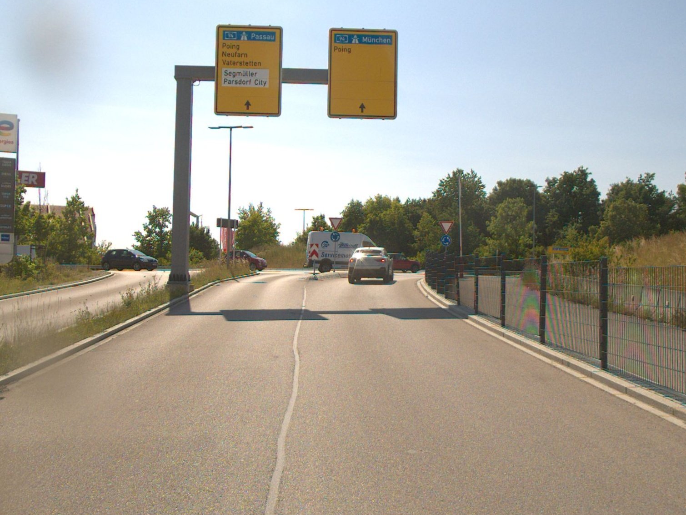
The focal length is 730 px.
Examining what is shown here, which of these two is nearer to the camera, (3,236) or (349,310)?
(349,310)

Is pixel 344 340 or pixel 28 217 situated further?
pixel 28 217

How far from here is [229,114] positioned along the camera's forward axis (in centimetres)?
2520

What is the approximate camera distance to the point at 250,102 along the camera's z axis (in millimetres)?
25287

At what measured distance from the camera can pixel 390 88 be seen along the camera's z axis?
25500mm

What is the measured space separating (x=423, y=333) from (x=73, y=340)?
20.1 feet

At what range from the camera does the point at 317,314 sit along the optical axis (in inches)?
692

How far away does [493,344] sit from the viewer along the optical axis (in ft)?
39.6

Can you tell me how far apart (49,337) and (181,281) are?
545 inches

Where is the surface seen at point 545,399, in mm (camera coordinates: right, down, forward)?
(2125, 1416, 7779)

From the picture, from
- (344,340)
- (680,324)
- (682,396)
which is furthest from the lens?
(680,324)

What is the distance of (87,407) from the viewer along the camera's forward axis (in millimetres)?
7289

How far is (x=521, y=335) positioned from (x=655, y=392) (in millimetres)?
4977

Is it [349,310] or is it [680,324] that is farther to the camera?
[349,310]

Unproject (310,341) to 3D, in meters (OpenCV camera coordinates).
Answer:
(-0.56, 1.36, 12.47)

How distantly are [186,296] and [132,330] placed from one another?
8736mm

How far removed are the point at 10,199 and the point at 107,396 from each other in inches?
851

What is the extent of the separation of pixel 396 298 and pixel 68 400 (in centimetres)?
1567

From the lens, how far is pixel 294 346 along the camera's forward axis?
11.9m

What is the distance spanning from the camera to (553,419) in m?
6.89

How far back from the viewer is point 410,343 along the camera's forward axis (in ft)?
40.4

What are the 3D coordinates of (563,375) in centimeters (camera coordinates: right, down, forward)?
(273, 139, 922)

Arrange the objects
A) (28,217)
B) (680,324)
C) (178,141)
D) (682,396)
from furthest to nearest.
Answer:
(28,217)
(178,141)
(680,324)
(682,396)
